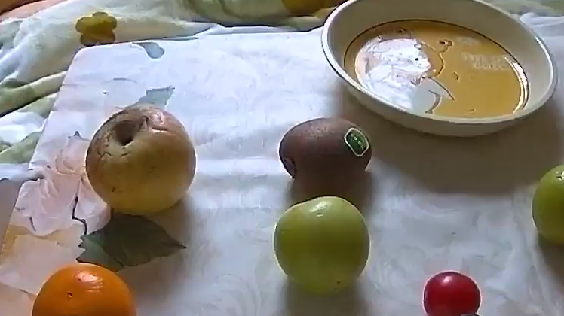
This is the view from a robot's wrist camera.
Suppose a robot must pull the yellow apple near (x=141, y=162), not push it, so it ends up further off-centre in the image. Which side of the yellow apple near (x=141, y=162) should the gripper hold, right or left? left
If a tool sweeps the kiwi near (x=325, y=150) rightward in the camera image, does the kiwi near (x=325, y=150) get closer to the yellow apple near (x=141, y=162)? no
